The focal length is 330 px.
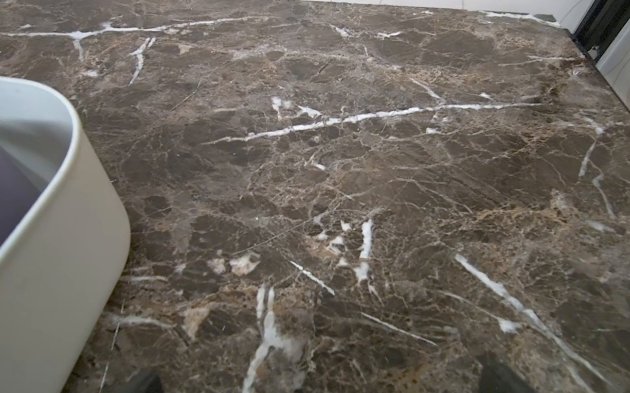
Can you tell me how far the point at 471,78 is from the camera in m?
0.292

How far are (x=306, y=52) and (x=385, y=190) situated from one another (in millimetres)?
165

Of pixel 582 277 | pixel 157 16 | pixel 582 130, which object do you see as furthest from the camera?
pixel 157 16

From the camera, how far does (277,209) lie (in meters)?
0.207

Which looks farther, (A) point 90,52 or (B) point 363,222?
(A) point 90,52

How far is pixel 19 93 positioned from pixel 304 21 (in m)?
0.263

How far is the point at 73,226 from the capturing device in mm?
129

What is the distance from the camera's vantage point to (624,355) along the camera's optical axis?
16.0 centimetres

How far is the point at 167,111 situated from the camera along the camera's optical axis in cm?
25.7

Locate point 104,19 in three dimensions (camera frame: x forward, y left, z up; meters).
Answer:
(0.338, 0.213, 0.169)

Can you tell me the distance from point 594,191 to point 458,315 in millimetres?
142

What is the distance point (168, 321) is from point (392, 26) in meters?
0.326

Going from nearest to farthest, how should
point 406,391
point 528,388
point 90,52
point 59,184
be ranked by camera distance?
point 528,388, point 59,184, point 406,391, point 90,52

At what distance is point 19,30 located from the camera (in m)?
0.321

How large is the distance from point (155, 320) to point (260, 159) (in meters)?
0.113

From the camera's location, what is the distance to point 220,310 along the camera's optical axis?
6.70 inches

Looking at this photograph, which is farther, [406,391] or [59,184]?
[406,391]

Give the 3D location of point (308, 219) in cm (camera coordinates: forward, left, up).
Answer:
(20.3, 0.3, -1.3)

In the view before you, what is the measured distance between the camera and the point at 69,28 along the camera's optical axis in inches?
12.78

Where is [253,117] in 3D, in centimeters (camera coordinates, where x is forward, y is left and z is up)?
(25.6, 4.7, 5.8)

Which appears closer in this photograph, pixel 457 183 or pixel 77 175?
pixel 77 175

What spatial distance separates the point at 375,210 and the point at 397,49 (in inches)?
7.28

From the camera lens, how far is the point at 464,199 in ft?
0.702
